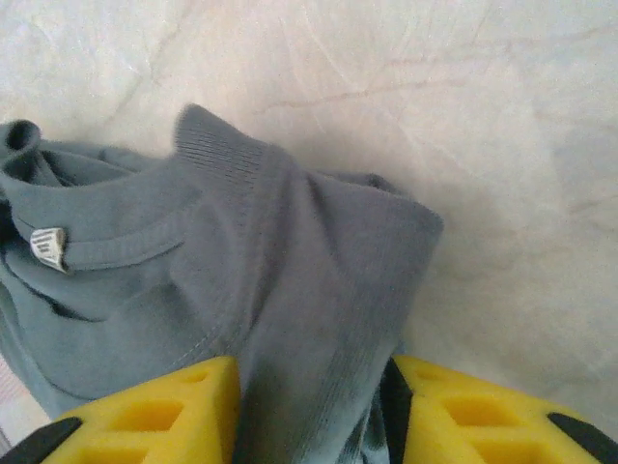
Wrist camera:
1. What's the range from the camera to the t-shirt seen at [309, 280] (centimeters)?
about 8.9 centimeters
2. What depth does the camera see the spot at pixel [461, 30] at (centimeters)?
about 9.2 centimeters
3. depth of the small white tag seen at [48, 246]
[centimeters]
about 14.7 centimeters
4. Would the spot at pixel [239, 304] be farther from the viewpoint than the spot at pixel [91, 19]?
no
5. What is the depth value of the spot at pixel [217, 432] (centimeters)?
about 7.5 centimeters
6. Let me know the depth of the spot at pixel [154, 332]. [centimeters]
about 12.1 centimeters
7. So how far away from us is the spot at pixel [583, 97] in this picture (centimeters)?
about 7.9 centimeters
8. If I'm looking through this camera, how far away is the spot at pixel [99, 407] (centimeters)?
about 6.8 centimeters
